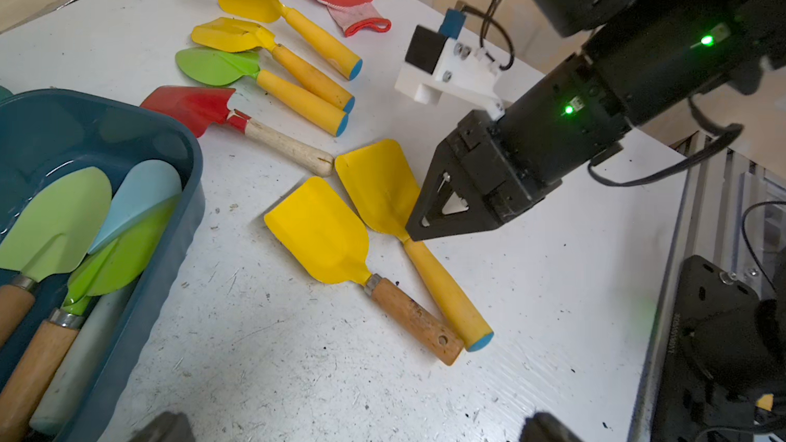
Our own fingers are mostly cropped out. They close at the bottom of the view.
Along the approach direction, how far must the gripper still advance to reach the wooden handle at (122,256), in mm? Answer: 149 mm
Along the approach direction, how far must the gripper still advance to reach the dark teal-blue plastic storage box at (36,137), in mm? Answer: 216 mm
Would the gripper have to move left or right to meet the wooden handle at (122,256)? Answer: left
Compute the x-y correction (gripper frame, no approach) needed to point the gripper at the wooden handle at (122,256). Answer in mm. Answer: 165 mm left / 36 mm down
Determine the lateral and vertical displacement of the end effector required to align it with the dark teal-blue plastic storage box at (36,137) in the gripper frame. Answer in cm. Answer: 25.4 cm left / 2.6 cm up
